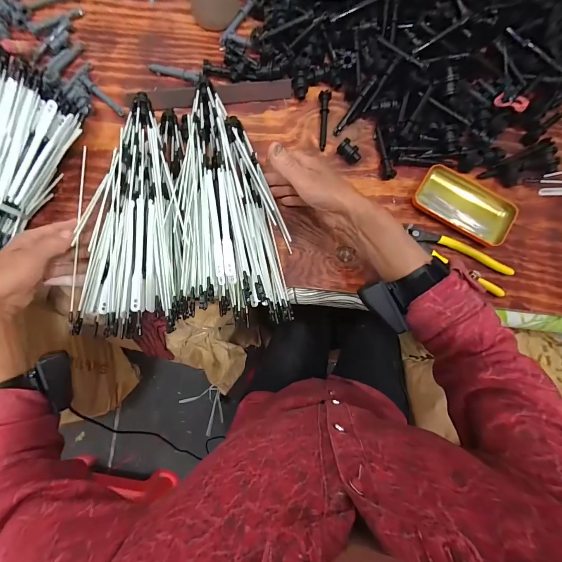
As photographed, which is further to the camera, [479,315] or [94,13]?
[94,13]

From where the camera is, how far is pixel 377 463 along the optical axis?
22.6 cm

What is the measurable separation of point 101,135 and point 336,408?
54.5 centimetres

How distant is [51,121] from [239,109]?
0.901 ft

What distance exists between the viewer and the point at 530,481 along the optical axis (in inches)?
8.58

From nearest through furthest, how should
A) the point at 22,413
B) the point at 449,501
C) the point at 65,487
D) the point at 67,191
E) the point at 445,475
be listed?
the point at 449,501 < the point at 445,475 < the point at 65,487 < the point at 22,413 < the point at 67,191

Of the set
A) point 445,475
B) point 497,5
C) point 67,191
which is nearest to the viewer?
point 445,475

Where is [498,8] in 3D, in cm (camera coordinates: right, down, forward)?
(34.7, -43.7, 51.5)

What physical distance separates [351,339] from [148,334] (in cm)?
59.6

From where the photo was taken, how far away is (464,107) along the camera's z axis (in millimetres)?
503

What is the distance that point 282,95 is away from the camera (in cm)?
50.4

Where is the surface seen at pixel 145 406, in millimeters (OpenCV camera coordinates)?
(-540, 498, 1100)

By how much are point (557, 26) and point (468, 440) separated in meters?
0.658

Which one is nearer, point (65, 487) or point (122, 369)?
point (65, 487)

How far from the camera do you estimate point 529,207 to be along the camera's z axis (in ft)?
1.672

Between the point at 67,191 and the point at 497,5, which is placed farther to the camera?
the point at 497,5

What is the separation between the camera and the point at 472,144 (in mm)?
499

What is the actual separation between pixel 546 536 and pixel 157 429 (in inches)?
46.94

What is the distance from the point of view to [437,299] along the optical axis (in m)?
0.330

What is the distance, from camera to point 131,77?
1.657 feet

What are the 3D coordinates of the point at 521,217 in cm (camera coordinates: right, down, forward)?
(39.3, -10.3, 51.6)

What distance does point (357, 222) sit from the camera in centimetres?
35.5

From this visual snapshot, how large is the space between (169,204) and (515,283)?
0.533 metres
